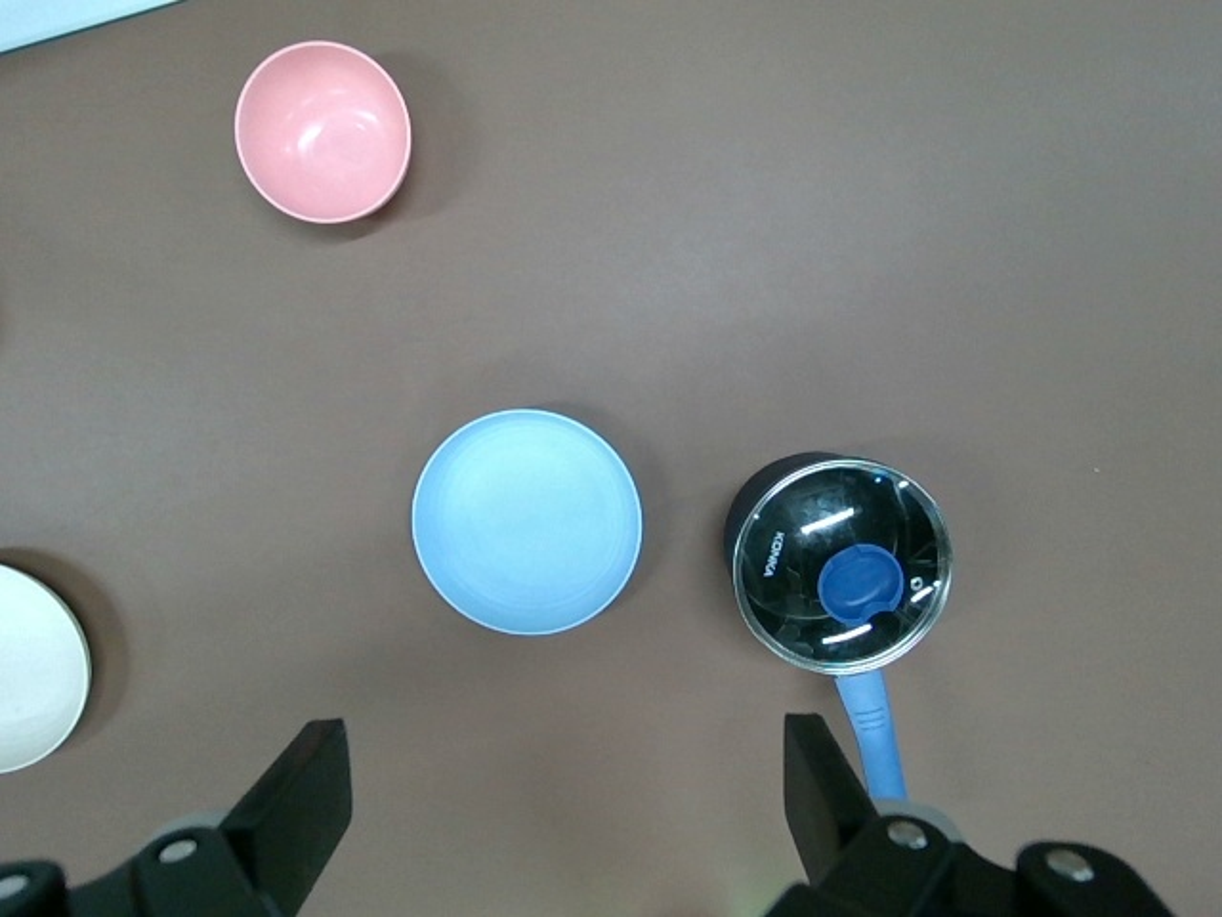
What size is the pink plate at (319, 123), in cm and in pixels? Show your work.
Actual size ≈ 13.6 cm
Opposite edges: (322, 41), (322, 222)
Apparent size = 222 - 41 = 181 px
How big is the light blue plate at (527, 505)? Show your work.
Actual size ≈ 19.8 cm
Opposite edges: (445, 440), (608, 604)
Apparent size = √((608 - 445)² + (604 - 440)²) = 231 px
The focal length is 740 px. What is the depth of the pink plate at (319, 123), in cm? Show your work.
Distance from the camera = focal length · actual size / apparent size = 740 · 13.6 / 181 = 55.6 cm
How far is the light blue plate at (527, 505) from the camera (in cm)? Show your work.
Distance from the camera = focal length · actual size / apparent size = 740 · 19.8 / 231 = 63.4 cm
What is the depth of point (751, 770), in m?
0.678
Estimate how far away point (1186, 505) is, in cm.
64.2
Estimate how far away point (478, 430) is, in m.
0.630
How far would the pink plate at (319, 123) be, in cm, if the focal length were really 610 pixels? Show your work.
Distance from the camera = focal length · actual size / apparent size = 610 · 13.6 / 181 = 45.8 cm
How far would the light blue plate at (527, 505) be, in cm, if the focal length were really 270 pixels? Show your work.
Distance from the camera = focal length · actual size / apparent size = 270 · 19.8 / 231 = 23.1 cm
